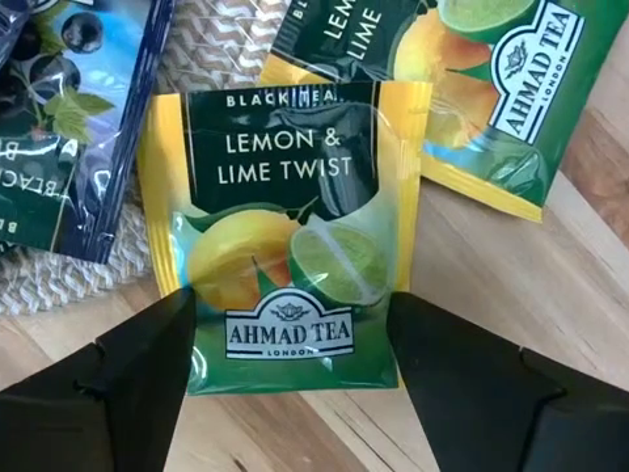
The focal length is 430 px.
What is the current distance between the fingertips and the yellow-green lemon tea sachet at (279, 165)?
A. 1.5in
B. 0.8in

A

